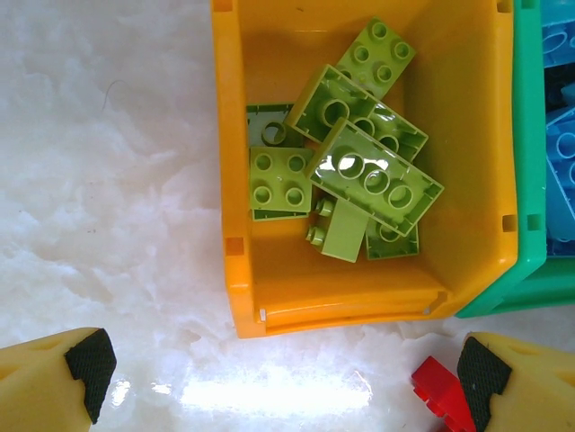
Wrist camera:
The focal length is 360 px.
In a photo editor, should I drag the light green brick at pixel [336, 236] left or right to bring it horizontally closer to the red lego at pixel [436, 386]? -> Right
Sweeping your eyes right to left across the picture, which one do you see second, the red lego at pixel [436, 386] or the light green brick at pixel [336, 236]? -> The light green brick
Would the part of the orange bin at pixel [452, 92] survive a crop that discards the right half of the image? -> No
